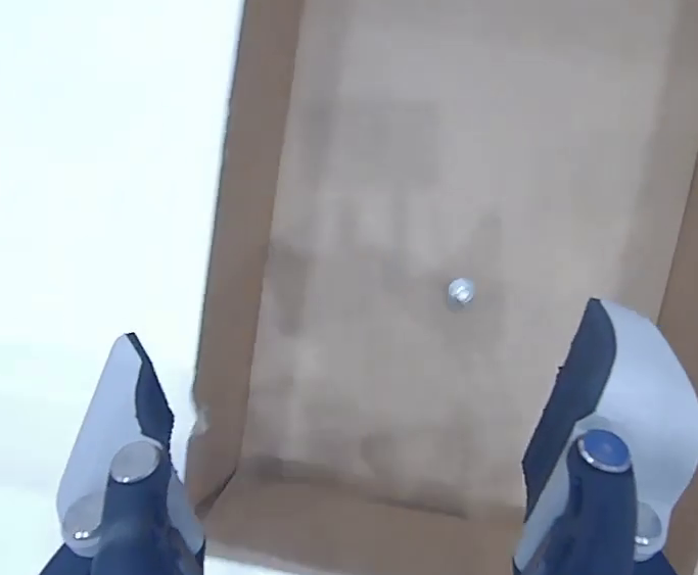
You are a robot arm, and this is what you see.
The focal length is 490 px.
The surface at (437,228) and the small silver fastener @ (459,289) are 33 millimetres apart.
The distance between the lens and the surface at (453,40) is 239 millimetres.
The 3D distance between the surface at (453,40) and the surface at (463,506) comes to 242 millimetres.
